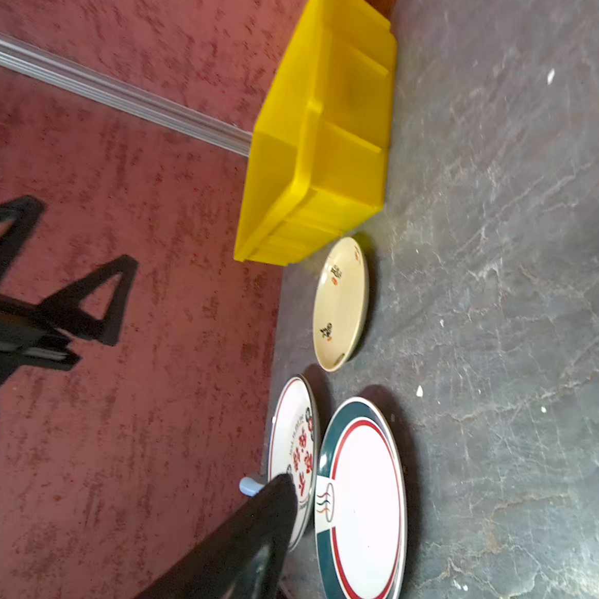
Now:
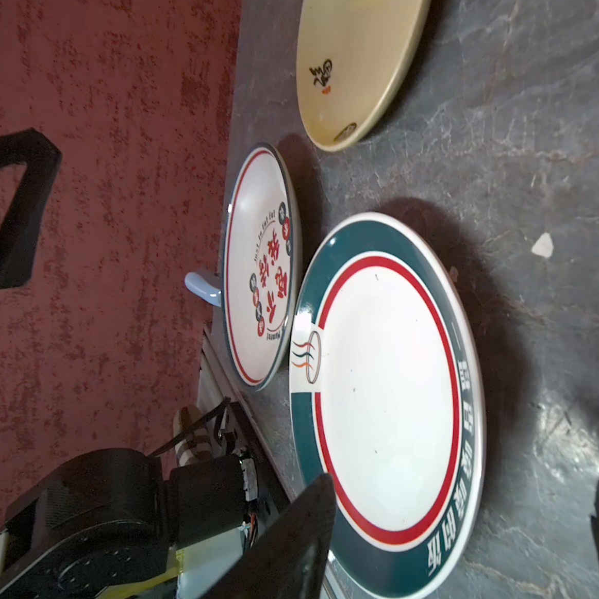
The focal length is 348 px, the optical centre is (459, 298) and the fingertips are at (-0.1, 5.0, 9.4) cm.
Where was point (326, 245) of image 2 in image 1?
[332, 422]
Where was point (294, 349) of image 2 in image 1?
[317, 501]
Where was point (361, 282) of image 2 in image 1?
[352, 439]
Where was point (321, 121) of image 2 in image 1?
[327, 356]
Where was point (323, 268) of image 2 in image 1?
[332, 437]
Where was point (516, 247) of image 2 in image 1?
[411, 395]
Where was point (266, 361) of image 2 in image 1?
[298, 526]
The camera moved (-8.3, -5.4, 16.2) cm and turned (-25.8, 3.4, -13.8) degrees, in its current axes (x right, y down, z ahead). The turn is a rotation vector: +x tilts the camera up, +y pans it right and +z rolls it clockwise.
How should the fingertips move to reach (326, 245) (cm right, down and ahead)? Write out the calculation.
Match in image 1: (332, 422)
Lens distortion: small
Without the rotation = (332, 422) rotated by (25.8, -3.4, 13.8) degrees = (306, 227)
Shift in x = 306 - 326 = -20 px
Pixels from centre = 306 - 459 = -153 px
Depth = (focal length * move right - pixels from centre * move ahead) / shift = (348 * (-8.3) - (-153) * 16.2) / (-20) = (-2888.4 - (-2478.6)) / (-20) = -409.8 / (-20) = 20.5 cm
Right of the camera: about -7.9 cm
Down from the camera: about -2.9 cm
Offset = (right, down, depth) - fingertips = (-7.9, -2.9, 20.5) - (-0.1, 5.0, 9.4) = (-7.8, -7.9, 11.1) cm
Between the fingers? no
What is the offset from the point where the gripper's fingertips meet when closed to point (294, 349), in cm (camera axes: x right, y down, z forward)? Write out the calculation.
Match in image 1: (317, 501)
Lens distortion: small, but non-square pixels can throw off triangulation
Estimated depth: about 24.9 cm
Right of the camera: about -11.9 cm
Down from the camera: about 3.4 cm
Offset = (right, down, depth) - fingertips = (-11.9, 3.4, 24.9) - (-0.1, 5.0, 9.4) = (-11.8, -1.6, 15.5) cm
Between the fingers? no
